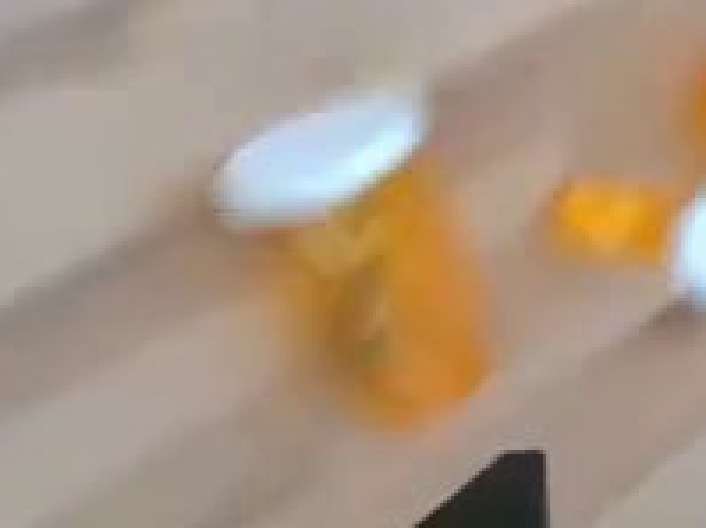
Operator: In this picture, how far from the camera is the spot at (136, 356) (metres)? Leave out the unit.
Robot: 0.271
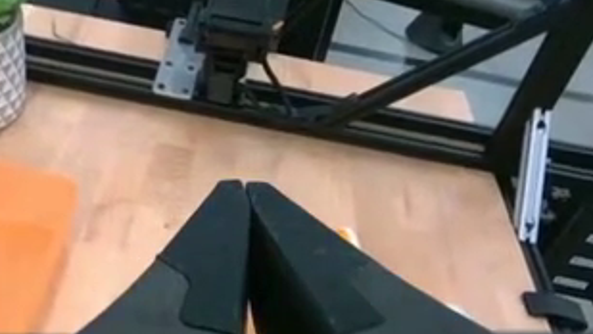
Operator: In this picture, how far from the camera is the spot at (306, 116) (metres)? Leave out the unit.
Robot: 0.784
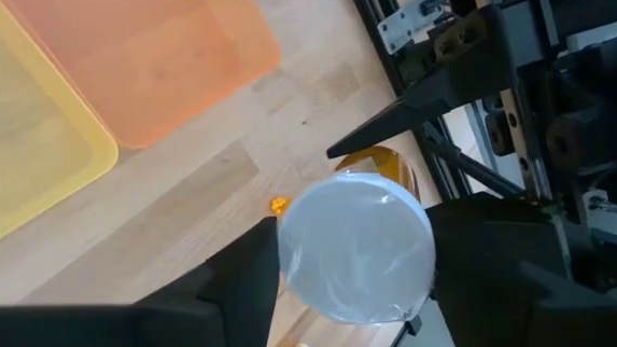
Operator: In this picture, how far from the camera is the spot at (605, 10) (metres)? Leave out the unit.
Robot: 0.117
